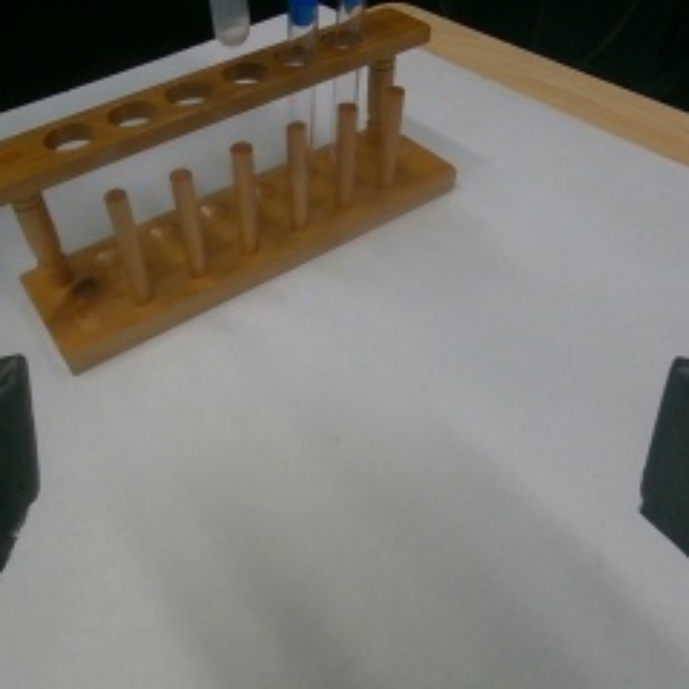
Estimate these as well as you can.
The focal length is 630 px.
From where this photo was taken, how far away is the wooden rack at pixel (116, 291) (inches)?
The camera is 12.0 inches from the wooden rack at pixel (116, 291).
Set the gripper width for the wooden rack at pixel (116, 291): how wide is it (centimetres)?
I'd say 10.4 centimetres.
